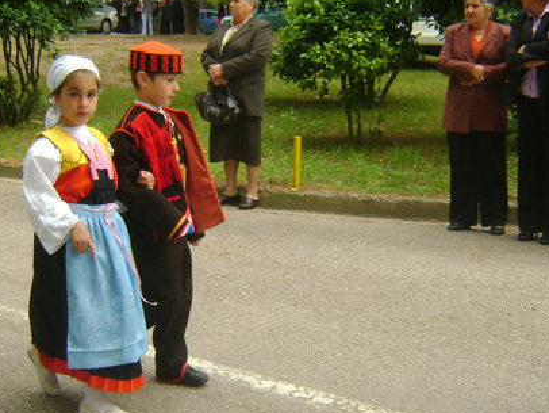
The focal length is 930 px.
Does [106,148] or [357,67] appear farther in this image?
[357,67]

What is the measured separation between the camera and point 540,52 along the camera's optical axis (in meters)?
7.44

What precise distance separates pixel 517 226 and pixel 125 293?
17.8 ft

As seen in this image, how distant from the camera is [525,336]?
5.40 metres

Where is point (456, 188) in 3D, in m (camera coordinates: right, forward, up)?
(1.57, 8.16, 0.15)

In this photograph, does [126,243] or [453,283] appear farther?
[453,283]

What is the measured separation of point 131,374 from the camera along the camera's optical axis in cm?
407

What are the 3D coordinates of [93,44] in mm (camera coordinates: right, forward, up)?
(-4544, 23345, 4083)

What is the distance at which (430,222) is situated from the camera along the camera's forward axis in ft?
28.8

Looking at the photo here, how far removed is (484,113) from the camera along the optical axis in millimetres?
7962

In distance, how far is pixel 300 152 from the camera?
35.0 feet

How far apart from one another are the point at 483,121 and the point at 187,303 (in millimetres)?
4224

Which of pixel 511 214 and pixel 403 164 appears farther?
pixel 403 164

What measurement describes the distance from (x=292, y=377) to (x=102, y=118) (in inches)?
356

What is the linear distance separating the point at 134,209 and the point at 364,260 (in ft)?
10.5

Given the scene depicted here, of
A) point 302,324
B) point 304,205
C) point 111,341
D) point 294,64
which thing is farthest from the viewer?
point 294,64

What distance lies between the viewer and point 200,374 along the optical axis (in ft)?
15.1

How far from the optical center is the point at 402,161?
33.9 ft

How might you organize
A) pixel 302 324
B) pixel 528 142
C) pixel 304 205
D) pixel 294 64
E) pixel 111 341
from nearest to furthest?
pixel 111 341
pixel 302 324
pixel 528 142
pixel 304 205
pixel 294 64

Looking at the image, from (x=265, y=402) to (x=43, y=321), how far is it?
1.11 m

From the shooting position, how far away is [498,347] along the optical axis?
5208mm

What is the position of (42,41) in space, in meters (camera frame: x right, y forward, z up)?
(-3.17, 12.63, 2.25)

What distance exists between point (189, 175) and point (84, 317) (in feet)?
3.25
